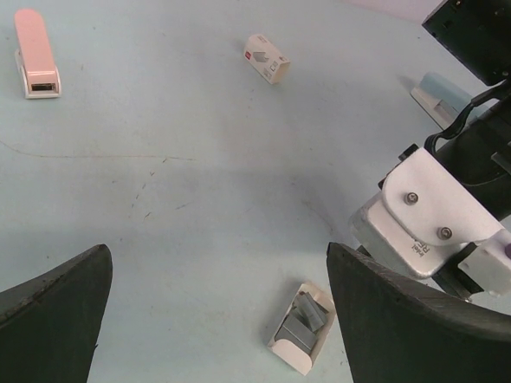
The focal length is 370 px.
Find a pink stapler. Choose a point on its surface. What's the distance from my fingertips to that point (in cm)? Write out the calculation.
Where the fingertips would meet: pixel (218, 254), depth ≈ 14.9 cm
Pink stapler: pixel (35, 64), depth ≈ 29.1 cm
Forward = object depth - fingertip depth = 29.1 - 14.9 = 14.2 cm
Right of the fingertips ≈ -14.6 cm
Down from the fingertips ≈ -13.2 cm
Straight-line distance = sqrt(forward^2 + right^2 + down^2) = sqrt(14.2^2 + (-14.6)^2 + (-13.2)^2) = 24.3 cm
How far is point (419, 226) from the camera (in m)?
0.159
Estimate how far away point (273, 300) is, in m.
0.282
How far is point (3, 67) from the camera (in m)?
0.319
